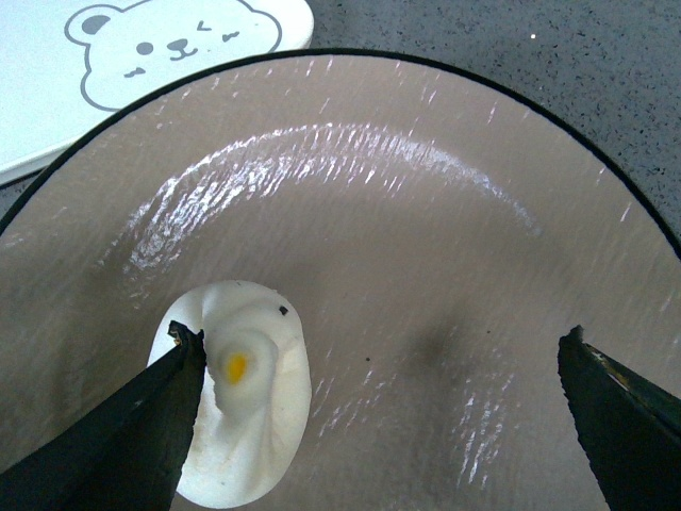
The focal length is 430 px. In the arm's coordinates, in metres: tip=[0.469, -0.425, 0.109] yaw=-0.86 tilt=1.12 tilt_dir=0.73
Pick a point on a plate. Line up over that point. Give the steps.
Plate: at (438, 226)
Spot straight below the gripper: (368, 398)
Error right in the picture ≈ 0.027 m
Error up in the picture ≈ 0.062 m
Picture right, in the arm's axes = (cos(yaw), sin(yaw)) = (cos(-0.86), sin(-0.86)) = (0.652, -0.758)
Picture up, in the arm's axes = (-sin(yaw), cos(yaw)) = (0.758, 0.652)
Move = error right · picture right + error up · picture up = 0.027 · (0.652, -0.758) + 0.062 · (0.758, 0.652) = (0.065, 0.020) m
Target = tip + move = (0.469, -0.425) + (0.065, 0.020) = (0.534, -0.405) m
Length of the move = √(0.065² + 0.020²) = 0.068 m
Already lined up (within 0.02 m)? 0.068 ≥ 0.02, so no
